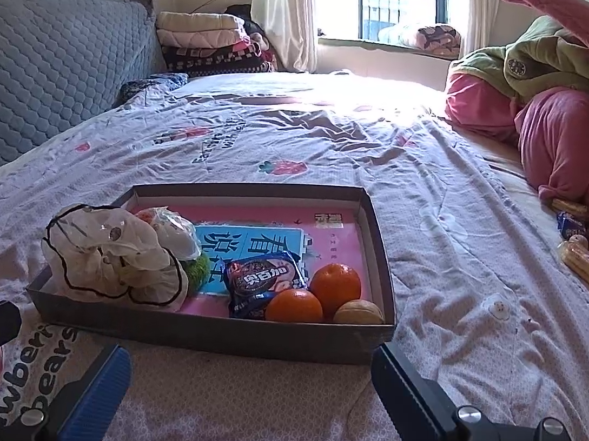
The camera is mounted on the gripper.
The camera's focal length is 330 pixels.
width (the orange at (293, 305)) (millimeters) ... 22
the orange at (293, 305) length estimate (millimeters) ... 35
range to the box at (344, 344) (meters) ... 0.206
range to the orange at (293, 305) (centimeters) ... 21.4
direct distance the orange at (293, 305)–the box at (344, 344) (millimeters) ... 43
